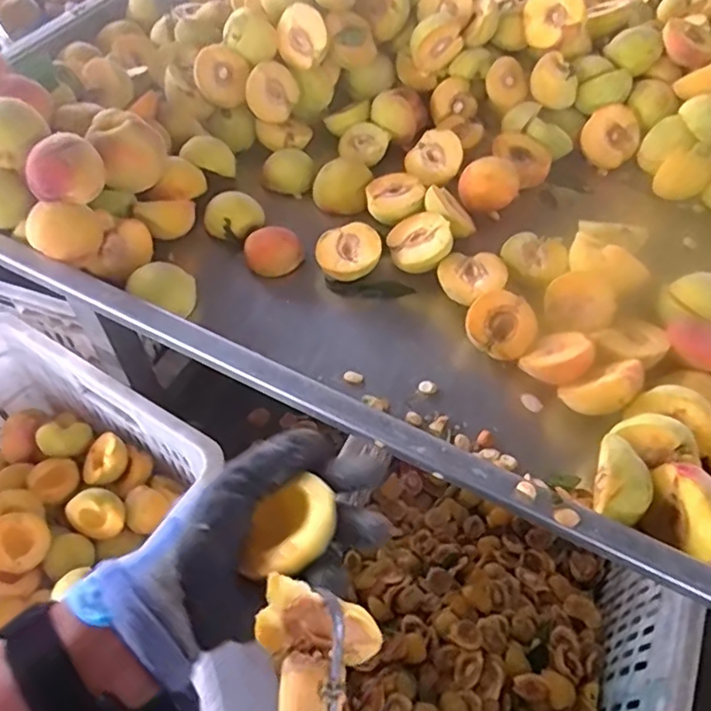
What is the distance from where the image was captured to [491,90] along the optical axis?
0.70m

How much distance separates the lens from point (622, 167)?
2.257 ft

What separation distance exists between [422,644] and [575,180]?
525 millimetres

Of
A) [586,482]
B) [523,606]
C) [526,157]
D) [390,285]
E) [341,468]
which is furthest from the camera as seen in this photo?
[523,606]

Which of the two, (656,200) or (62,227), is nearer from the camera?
(62,227)

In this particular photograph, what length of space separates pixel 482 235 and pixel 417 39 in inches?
9.05

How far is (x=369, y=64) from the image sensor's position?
2.335 feet

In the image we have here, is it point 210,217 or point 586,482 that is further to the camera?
point 210,217

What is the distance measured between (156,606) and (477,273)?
386 mm

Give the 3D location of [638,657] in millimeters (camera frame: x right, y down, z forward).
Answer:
(270, 288, 586)

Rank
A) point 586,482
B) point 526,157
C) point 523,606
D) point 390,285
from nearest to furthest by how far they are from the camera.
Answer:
point 586,482 → point 390,285 → point 526,157 → point 523,606

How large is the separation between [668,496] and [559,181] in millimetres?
382

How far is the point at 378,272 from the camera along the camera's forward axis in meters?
0.59

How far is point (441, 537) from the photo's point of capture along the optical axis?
801 millimetres

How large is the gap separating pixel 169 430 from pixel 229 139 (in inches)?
12.48

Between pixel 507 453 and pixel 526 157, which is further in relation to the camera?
pixel 526 157

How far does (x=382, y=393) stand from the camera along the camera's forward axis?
1.686 feet

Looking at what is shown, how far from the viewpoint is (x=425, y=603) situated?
0.69 metres

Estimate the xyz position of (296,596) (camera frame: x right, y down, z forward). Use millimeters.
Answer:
(-23, 92, 235)

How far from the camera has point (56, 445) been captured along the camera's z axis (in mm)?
712

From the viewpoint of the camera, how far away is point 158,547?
298 millimetres

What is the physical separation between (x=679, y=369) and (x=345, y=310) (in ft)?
0.95

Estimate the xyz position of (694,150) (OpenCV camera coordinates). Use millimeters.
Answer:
(347, -210, 629)
